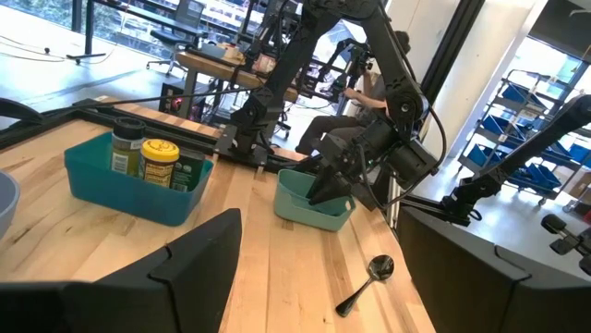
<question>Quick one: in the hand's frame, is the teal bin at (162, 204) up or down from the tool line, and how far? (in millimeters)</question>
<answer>It's 137 millimeters down.</answer>
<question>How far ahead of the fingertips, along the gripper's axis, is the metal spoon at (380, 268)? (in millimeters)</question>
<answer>Approximately 318 millimeters.</answer>
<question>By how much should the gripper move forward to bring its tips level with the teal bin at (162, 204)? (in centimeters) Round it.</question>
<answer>29 centimeters from the fingertips.</answer>
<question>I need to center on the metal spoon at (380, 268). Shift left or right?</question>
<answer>Going by the photo, right.</answer>
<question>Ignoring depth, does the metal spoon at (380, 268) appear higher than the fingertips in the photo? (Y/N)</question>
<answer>N.</answer>
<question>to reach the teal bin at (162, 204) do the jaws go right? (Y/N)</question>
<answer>N</answer>
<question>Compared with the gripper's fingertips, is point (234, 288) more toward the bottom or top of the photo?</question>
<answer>Point (234, 288) is closer to the bottom edge than the gripper's fingertips.</answer>
